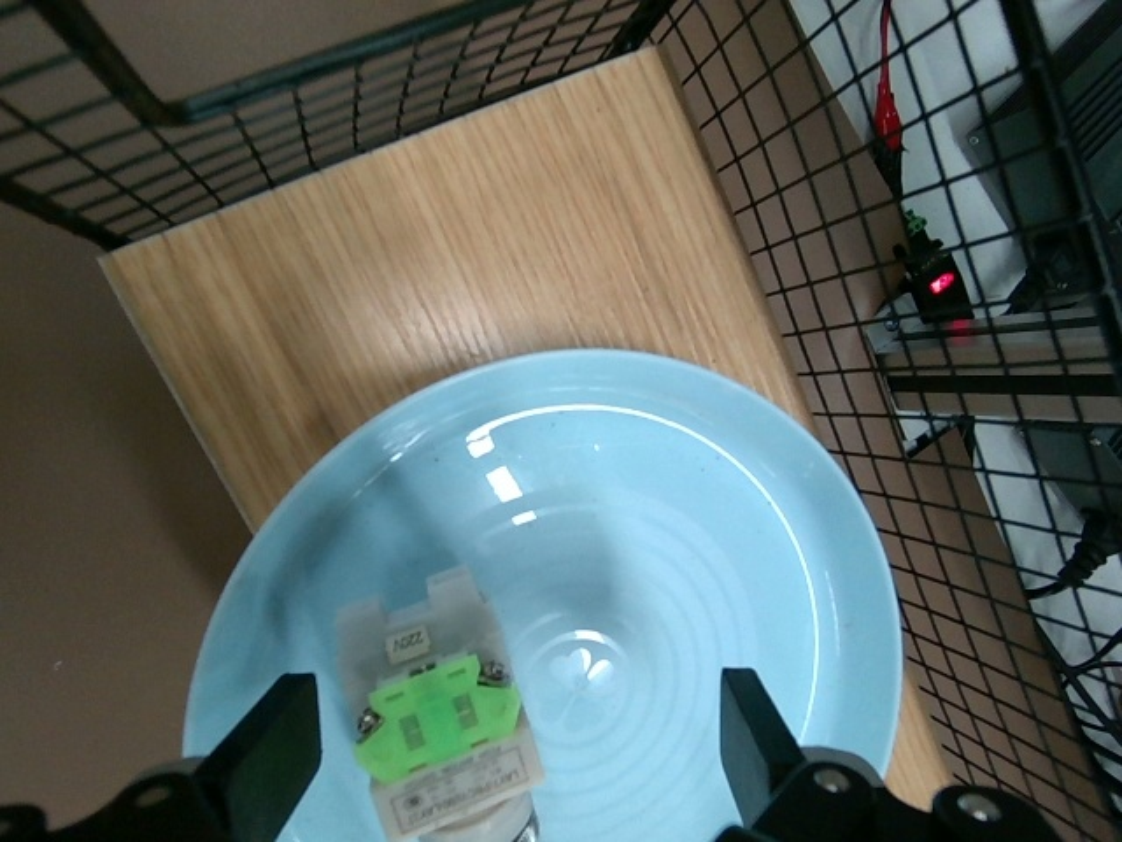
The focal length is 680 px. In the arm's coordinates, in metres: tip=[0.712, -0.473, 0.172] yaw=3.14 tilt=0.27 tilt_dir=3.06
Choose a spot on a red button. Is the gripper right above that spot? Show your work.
Red button: at (442, 720)
Where the gripper would land: (523, 685)
Gap right in the image ≈ -0.020 m
Gap up in the image ≈ -0.002 m
Image right, in the arm's axes = (cos(yaw), sin(yaw)) = (cos(3.14), sin(3.14)) = (-1.000, 0.002)
Image up, in the arm's axes = (-sin(yaw), cos(yaw)) = (-0.002, -1.000)
Move = gap right × image right + gap up × image up = -0.020 × (-1.000, 0.002) + (-0.002) × (-0.002, -1.000) = (0.020, 0.002) m
New position = tip + move = (0.712, -0.473) + (0.020, 0.002) = (0.732, -0.471) m
Length of the move = √(0.020² + 0.002²) = 0.02010 m
Lined up (within 0.02 m)? 0.02010 ≥ 0.02, so no
